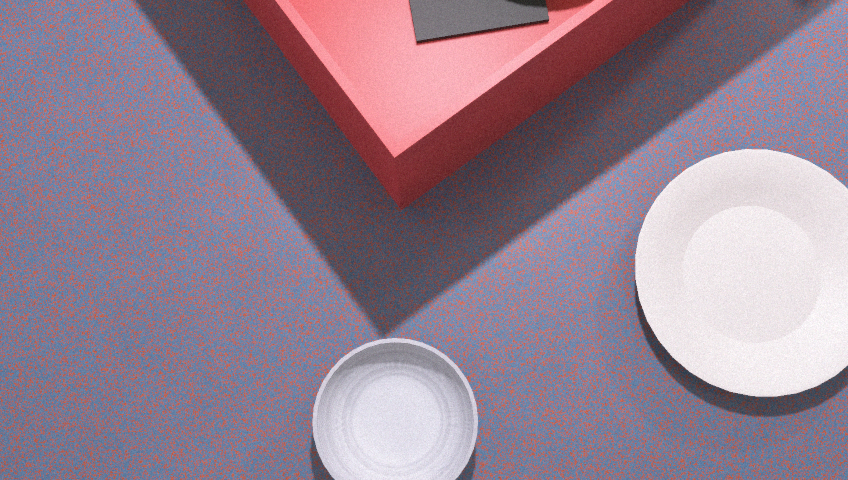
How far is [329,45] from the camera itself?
2.606 feet

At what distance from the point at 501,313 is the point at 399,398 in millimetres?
99

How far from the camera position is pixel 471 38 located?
795 mm

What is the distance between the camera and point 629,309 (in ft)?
2.509

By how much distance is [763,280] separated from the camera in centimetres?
76.4

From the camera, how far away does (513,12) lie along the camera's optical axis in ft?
2.598

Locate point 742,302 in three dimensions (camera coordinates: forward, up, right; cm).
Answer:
(76.1, -4.7, 23.7)

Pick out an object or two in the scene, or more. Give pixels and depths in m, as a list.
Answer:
- plate (749, 272): 0.765 m

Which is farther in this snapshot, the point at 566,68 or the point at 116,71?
the point at 116,71

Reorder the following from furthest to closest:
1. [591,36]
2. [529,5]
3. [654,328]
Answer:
[529,5] → [654,328] → [591,36]

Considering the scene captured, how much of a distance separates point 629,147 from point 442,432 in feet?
0.849

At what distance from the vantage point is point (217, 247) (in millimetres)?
773

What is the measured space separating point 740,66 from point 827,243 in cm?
15.1

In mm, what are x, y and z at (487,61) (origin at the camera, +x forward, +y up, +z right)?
(792, 138, 49)

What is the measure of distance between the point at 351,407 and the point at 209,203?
189 millimetres

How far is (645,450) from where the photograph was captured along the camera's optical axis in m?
0.749

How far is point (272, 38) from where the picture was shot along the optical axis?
796 millimetres

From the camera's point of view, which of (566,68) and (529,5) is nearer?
(566,68)
